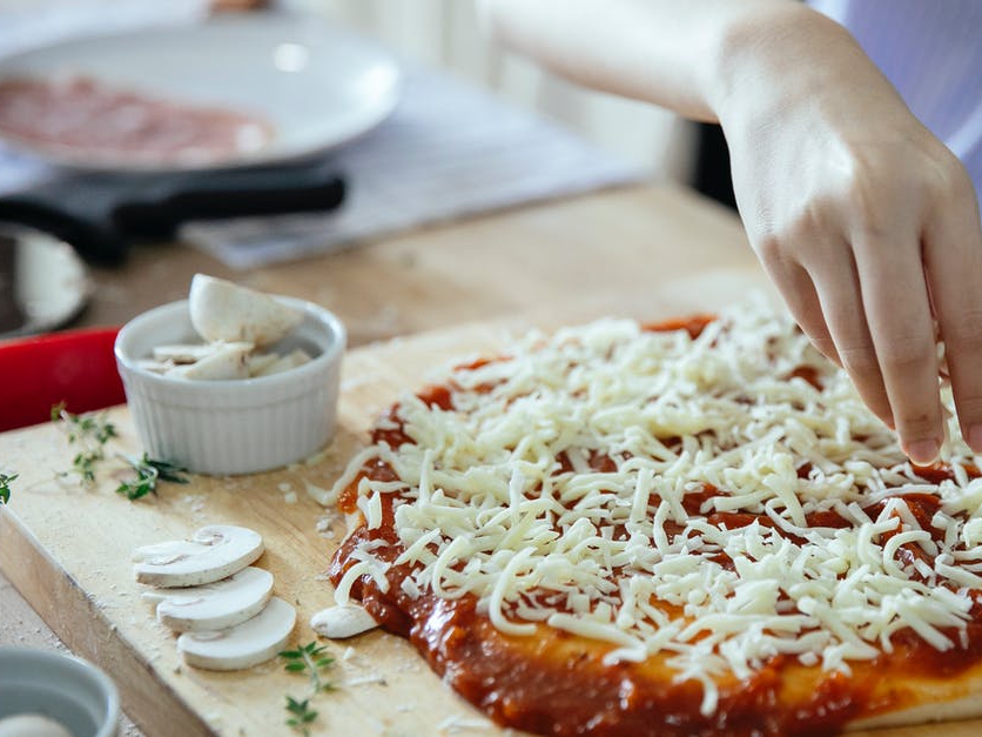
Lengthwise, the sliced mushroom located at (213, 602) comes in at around 3.9 cm.
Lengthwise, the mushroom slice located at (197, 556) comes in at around 4.6 cm.
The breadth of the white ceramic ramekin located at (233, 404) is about 7.7 cm.
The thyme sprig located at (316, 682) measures 1.7 cm across.
